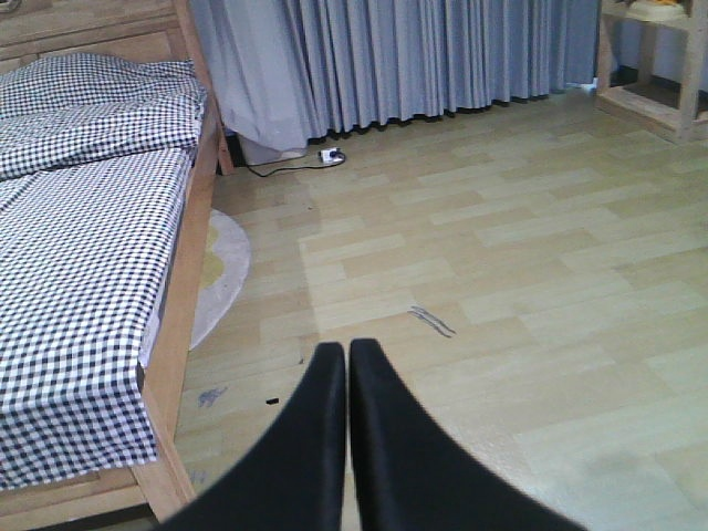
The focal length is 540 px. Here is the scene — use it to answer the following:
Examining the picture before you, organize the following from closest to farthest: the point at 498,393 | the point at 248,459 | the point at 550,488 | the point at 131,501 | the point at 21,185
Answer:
the point at 248,459 < the point at 131,501 < the point at 550,488 < the point at 498,393 < the point at 21,185

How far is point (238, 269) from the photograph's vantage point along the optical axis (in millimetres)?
1963

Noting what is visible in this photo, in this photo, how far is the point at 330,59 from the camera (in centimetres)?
285.7

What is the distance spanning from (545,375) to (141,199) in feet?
3.620

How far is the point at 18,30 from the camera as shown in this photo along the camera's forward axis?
2401 mm

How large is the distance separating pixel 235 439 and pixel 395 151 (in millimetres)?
1833

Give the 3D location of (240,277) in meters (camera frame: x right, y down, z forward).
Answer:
(-0.352, 0.123, 1.915)

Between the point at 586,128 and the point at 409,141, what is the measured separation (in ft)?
2.786

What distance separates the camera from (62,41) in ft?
8.028

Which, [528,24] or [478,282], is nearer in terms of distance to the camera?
[478,282]

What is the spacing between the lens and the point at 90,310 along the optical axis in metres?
0.971

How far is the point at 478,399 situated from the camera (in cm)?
131.1

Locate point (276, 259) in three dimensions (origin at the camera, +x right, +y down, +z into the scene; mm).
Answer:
(-242, 65, 2017)

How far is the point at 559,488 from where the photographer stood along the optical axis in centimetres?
109.1

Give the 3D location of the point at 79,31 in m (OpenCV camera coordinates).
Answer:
(-1.155, -0.925, 2.441)

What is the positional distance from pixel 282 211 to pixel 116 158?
2.539ft

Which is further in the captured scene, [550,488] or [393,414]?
[550,488]

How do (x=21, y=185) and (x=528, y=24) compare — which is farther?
(x=528, y=24)

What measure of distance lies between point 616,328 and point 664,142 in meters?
1.332

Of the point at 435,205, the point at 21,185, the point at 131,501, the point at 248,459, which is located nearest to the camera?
the point at 248,459

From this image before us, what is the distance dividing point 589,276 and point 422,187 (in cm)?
87.9

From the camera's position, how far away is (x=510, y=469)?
1.142m

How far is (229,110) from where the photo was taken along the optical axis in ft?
8.917
